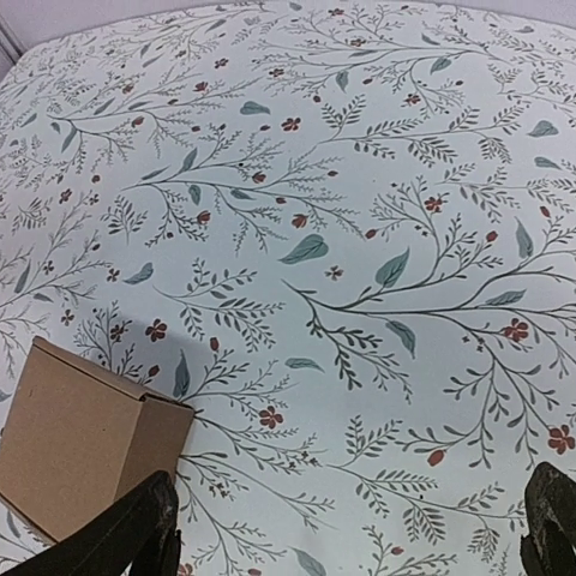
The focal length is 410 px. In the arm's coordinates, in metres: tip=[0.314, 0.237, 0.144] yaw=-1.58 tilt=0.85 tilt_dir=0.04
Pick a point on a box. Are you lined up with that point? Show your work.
Box: at (81, 439)
Where the gripper would land if lowered vertically: (365, 472)
Gap right in the image ≈ -0.152 m
Gap up in the image ≈ 0.010 m
Image right, in the arm's axes = (cos(yaw), sin(yaw)) = (cos(-1.58), sin(-1.58)) = (-0.009, -1.000)
Image up, in the arm's axes = (-sin(yaw), cos(yaw)) = (1.000, -0.009)
Move = gap right × image right + gap up × image up = -0.152 × (-0.009, -1.000) + 0.010 × (1.000, -0.009) = (0.011, 0.152) m
Goal = tip + move = (0.314, 0.237) + (0.011, 0.152) = (0.325, 0.389) m
Length of the move = √(0.011² + 0.152²) = 0.152 m
Lined up (within 0.02 m)? 0.152 ≥ 0.02, so no
